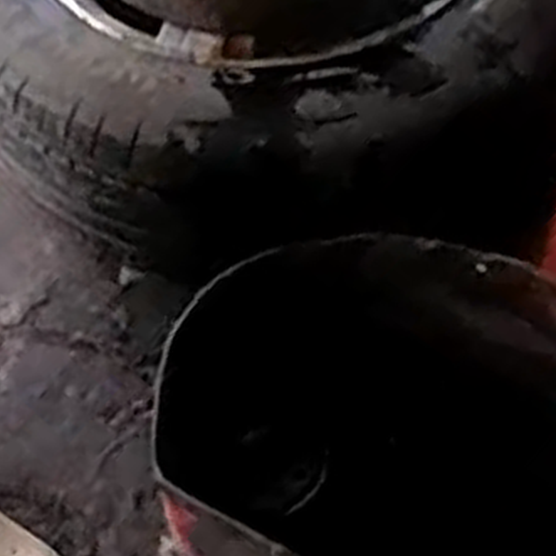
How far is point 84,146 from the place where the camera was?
0.931 m

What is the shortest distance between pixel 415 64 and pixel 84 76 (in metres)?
0.250

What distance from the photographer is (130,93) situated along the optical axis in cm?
91.1

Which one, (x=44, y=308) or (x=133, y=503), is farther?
(x=44, y=308)

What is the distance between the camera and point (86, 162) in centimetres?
94.2

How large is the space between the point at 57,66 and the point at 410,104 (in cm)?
27.0

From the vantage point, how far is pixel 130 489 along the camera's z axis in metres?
0.964

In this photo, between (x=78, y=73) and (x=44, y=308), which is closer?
(x=78, y=73)

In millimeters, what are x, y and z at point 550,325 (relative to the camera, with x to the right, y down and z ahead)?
(151, 27, 671)

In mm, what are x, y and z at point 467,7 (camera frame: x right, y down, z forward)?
(147, -208, 955)

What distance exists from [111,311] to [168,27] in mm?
253

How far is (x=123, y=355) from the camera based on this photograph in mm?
1039

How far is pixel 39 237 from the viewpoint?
1075 mm

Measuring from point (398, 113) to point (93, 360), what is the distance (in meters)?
0.347

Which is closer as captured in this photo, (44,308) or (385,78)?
(385,78)

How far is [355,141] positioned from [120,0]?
0.235 m

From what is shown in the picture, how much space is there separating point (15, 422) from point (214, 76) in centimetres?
34.4

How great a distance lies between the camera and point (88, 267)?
3.494 ft

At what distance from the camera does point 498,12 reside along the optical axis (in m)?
0.957

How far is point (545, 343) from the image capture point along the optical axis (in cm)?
68.5

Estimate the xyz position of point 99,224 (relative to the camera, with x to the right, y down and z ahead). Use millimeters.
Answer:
(-150, -45, 1008)
